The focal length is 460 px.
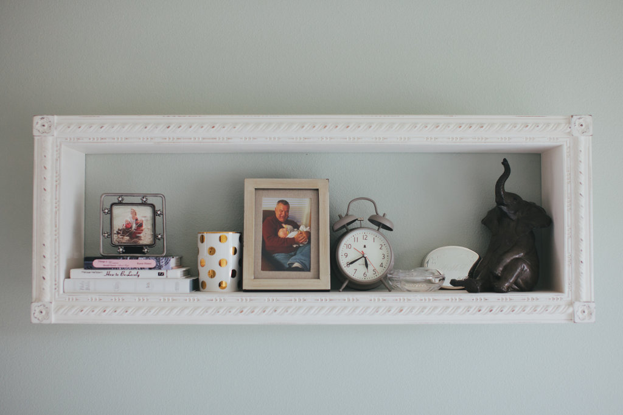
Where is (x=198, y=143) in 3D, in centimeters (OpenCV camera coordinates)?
(-30, -17, 120)

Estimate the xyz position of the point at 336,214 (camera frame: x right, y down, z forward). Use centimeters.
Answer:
(7, 2, 134)

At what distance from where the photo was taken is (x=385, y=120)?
1.19 metres

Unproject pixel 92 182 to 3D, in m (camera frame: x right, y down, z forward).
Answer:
(-0.64, -0.07, 1.35)

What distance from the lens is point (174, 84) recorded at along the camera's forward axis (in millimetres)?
1370

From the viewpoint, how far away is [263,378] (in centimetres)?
133

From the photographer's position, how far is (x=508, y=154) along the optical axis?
1353 millimetres

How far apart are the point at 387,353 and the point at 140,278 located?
72 centimetres

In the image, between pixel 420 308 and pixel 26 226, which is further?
pixel 26 226

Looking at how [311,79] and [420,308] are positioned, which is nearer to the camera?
[420,308]

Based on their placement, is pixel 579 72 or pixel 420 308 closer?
pixel 420 308

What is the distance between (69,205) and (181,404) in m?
0.64

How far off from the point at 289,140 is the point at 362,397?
2.49 feet

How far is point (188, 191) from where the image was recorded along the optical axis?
1.35m

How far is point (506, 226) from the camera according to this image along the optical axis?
1270 mm

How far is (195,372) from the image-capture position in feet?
4.38

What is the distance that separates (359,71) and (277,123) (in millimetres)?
349

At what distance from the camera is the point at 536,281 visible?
4.09 ft

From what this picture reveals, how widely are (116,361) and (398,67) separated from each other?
119 cm

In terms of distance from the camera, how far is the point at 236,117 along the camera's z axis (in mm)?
1191

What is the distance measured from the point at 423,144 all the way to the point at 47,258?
100 cm
